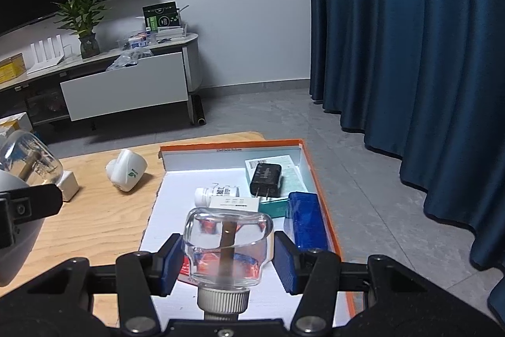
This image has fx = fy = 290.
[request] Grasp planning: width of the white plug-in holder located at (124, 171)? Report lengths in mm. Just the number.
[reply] 49
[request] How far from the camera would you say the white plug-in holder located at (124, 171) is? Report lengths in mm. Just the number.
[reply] 408
